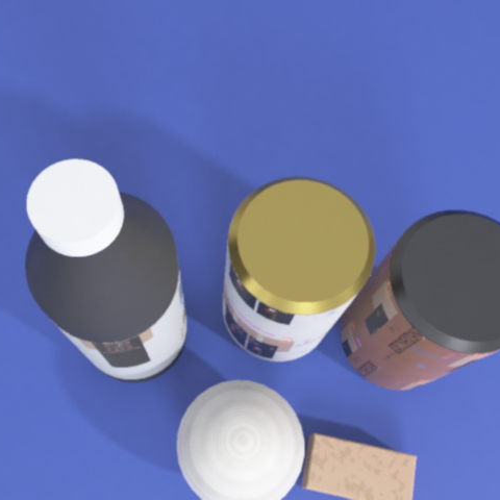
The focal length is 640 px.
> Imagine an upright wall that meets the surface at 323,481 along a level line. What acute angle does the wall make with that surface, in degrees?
90 degrees
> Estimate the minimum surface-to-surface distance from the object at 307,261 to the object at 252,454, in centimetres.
2.0 cm
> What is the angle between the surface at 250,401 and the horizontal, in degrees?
37 degrees
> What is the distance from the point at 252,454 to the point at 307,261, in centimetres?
9.8 cm
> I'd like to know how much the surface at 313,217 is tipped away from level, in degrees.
0 degrees
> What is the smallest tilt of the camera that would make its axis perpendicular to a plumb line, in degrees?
70 degrees
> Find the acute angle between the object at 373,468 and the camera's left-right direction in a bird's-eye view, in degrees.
11 degrees
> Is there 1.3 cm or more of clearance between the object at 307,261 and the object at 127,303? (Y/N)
Y
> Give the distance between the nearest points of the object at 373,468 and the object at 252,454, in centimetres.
0.8 cm
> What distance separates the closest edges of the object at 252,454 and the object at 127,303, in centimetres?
2.7 cm
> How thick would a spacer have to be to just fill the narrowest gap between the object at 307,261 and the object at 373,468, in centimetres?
4.4 cm
